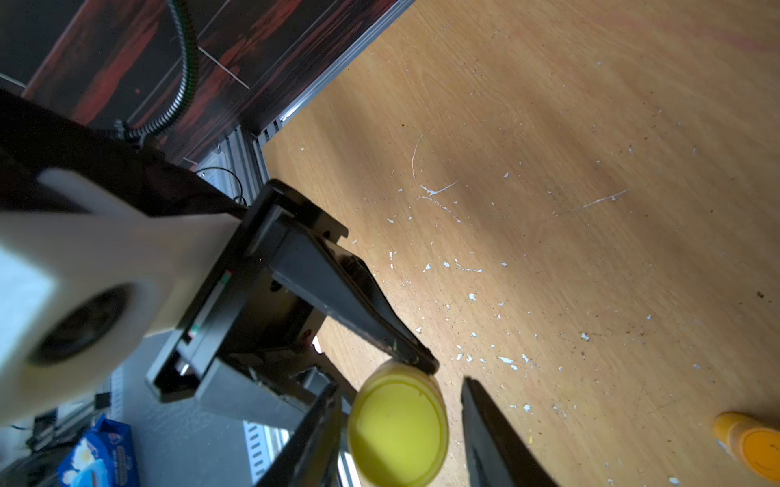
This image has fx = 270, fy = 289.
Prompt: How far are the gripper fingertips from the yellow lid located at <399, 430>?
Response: 10mm.

